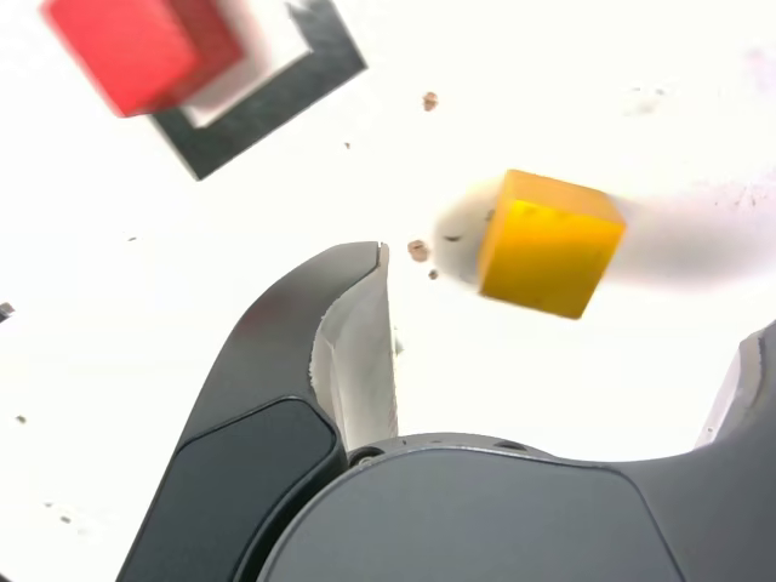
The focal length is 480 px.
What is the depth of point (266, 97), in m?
0.197
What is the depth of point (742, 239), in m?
0.194
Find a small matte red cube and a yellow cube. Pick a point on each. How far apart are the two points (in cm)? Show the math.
Small matte red cube: at (149, 51), depth ≈ 15.4 cm
Yellow cube: at (553, 233), depth ≈ 16.2 cm
Gap across the image ≈ 14.8 cm
Depth gap = 16.2 - 15.4 = 0.8 cm
Total distance = sqrt(gap across the image^2 + depth gap^2) = sqrt(14.8^2 + 0.8^2) = 14.8 cm
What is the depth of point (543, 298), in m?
0.175
